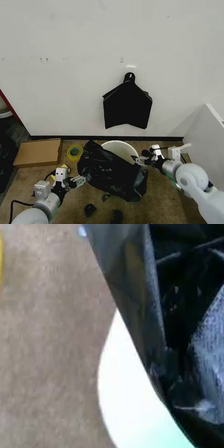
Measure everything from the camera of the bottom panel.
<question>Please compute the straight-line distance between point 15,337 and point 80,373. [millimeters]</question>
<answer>111 millimeters</answer>
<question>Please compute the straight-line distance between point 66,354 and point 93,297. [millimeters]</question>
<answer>96 millimeters</answer>
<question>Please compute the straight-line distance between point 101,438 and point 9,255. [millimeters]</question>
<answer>280 millimeters</answer>
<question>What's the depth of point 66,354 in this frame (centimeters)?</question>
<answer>46 centimeters</answer>
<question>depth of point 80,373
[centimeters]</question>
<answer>45 centimeters</answer>
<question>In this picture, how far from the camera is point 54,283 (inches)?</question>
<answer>20 inches</answer>
